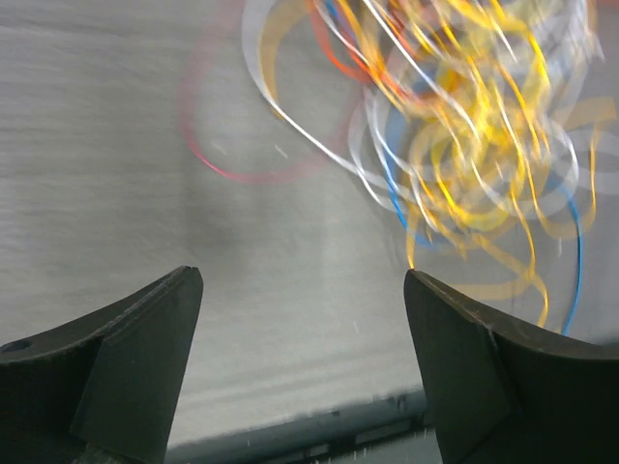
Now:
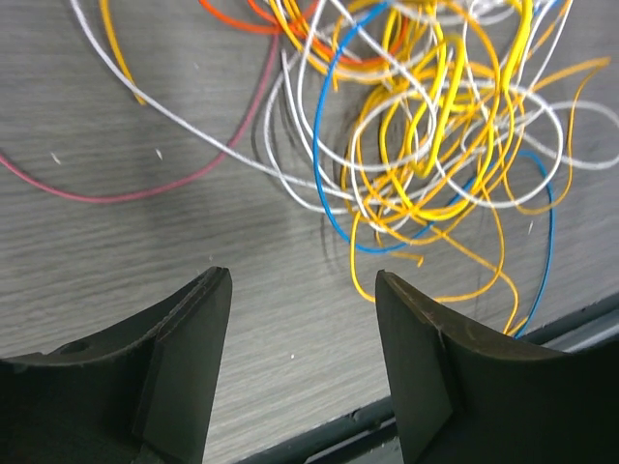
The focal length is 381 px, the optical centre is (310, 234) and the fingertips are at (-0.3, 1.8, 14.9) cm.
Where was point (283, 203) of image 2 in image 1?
[360, 200]
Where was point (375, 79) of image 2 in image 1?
[432, 111]
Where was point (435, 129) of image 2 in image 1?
[478, 151]
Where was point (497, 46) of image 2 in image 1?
[524, 94]
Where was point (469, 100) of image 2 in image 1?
[505, 137]
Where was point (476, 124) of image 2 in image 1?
[512, 158]
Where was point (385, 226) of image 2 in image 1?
[435, 220]
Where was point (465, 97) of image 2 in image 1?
[502, 135]
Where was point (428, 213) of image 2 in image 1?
[469, 215]
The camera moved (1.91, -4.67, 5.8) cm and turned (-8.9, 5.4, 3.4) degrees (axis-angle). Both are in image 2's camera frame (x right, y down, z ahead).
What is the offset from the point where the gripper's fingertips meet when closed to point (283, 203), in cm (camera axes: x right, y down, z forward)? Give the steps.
Same point in image 1: (360, 200)
Lens distortion: small
Without the rotation = (360, 200) rotated by (8.9, -5.4, -3.4) degrees = (321, 138)
Parallax in y = 138 - 203 = -65 px
Pixels from centre = 138 - 234 = -96 px
Depth = (focal length * move down - pixels from centre * move ahead) / parallax = (381 * (-4.67) - (-96) * 5.8) / (-65) = (-1779.27 - (-556.8)) / (-65) = -1222.47 / (-65) = 18.8 cm
Right of the camera = (x - centre x) * depth / focal length = (283 - 310) * 18.8 / 381 = -1.3 cm
Down from the camera = (y - centre y) * depth / focal length = (203 - 234) * 18.8 / 381 = -1.5 cm
Offset = (right, down, depth) - fingertips = (-1.3, -1.5, 18.8) - (-0.3, 1.8, 14.9) = (-1.0, -3.3, 3.9) cm
Is that point where the fingertips would close? no
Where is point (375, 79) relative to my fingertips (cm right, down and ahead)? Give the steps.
Same point in image 1: (432, 111)
Lens distortion: small
Without the rotation = (432, 111) rotated by (8.9, -5.4, -3.4) degrees = (391, 39)
Parallax in y = 39 - 79 = -40 px
Pixels from centre = 39 - 234 = -195 px
Depth = (focal length * move down - pixels from centre * move ahead) / parallax = (381 * (-4.67) - (-195) * 5.8) / (-40) = (-1779.27 - (-1131)) / (-40) = -648.27 / (-40) = 16.2 cm
Right of the camera = (x - centre x) * depth / focal length = (375 - 310) * 16.2 / 381 = 2.8 cm
Down from the camera = (y - centre y) * depth / focal length = (79 - 234) * 16.2 / 381 = -6.6 cm
Offset = (right, down, depth) - fingertips = (2.8, -6.6, 16.2) - (-0.3, 1.8, 14.9) = (3.1, -8.4, 1.3) cm
Is that point where the fingertips would close? no
